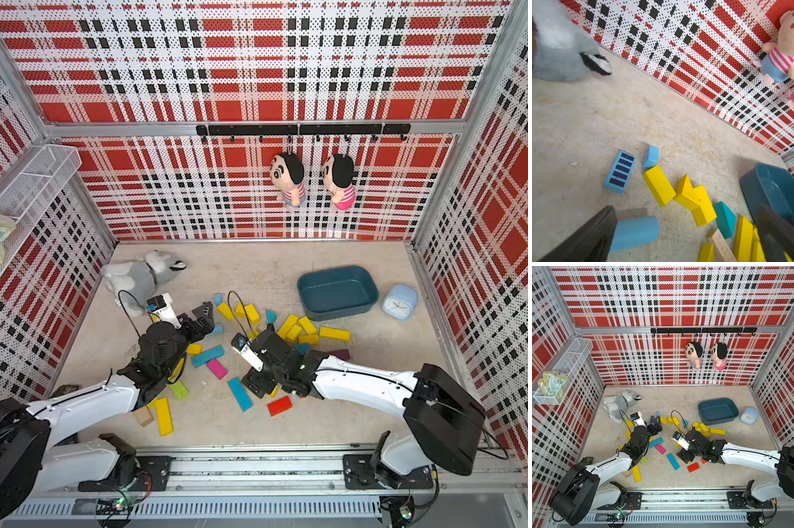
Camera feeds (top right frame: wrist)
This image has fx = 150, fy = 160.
**In the wrist camera image, what side-to-side and up-down translation aligns the tool tip with the light-blue cylinder near <634, 232>, in inches? Tell me briefly.**
The offset is 2.5in to the left and 3.9in down.

**how far till the fingertips are even with the light-blue cylinder near <634, 232>
In inches, please. Tell me briefly.**
1.8in from the fingertips.

